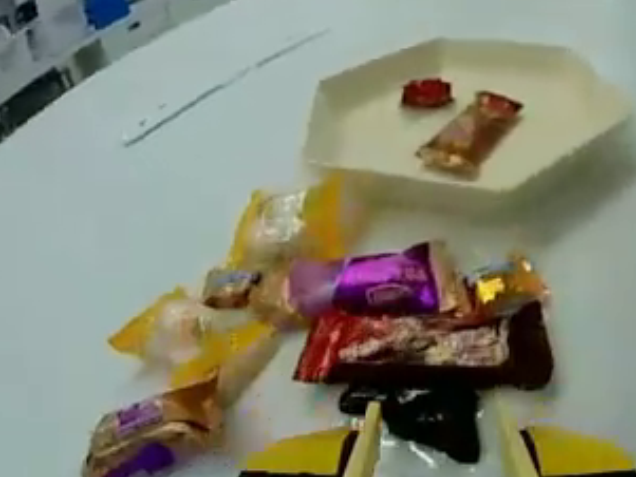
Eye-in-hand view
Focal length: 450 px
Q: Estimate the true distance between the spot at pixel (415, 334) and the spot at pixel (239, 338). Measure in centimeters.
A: 7.8 centimeters
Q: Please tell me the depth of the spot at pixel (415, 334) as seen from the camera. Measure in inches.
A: 6.5 inches
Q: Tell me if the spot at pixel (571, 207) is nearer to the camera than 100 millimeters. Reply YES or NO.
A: NO
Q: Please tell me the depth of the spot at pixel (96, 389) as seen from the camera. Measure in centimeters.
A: 21.3 centimeters
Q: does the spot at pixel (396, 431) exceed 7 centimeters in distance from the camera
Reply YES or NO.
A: YES
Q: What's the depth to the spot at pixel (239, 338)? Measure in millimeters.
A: 192 millimeters
